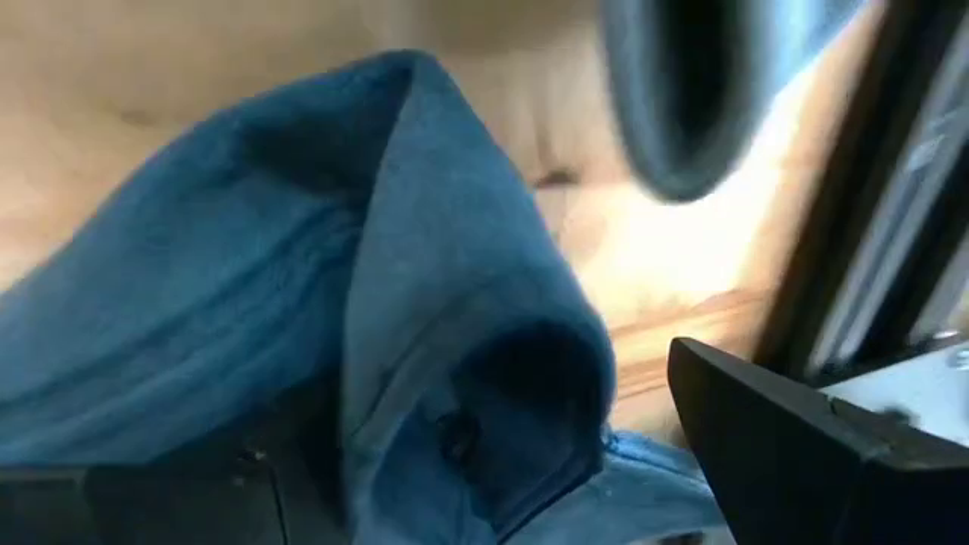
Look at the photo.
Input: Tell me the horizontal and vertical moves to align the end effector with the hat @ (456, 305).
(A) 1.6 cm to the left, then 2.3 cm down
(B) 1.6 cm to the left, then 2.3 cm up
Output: (B)
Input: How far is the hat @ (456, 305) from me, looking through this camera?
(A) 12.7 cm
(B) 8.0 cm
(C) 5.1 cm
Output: (B)
